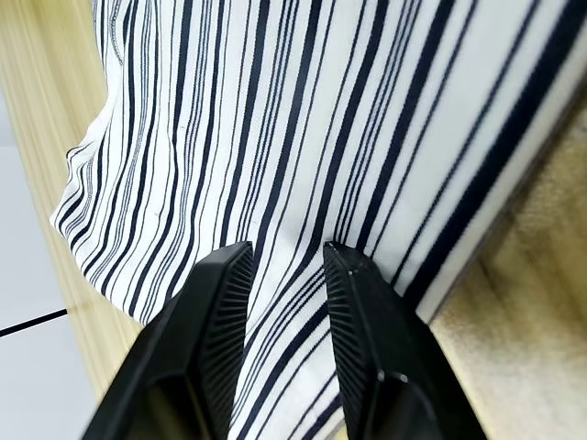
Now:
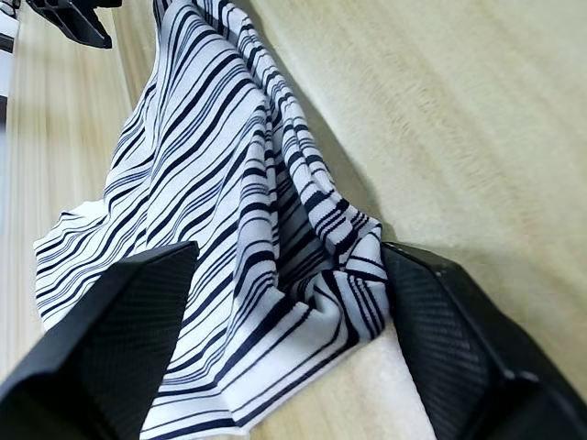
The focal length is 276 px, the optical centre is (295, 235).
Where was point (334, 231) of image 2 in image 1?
moved
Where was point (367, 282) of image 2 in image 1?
moved
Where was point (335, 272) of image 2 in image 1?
moved
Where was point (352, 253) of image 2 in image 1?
moved
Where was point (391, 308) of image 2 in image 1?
moved
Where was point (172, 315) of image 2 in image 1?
on the gripper
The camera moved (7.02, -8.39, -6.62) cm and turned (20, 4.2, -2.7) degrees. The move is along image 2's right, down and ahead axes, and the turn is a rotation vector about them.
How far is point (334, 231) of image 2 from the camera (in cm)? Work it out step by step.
Same point in image 1: it moved, so can't triangulate
Depth ≈ 9.4 cm
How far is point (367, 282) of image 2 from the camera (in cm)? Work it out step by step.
Same point in image 1: it moved, so can't triangulate
Depth ≈ 8.6 cm
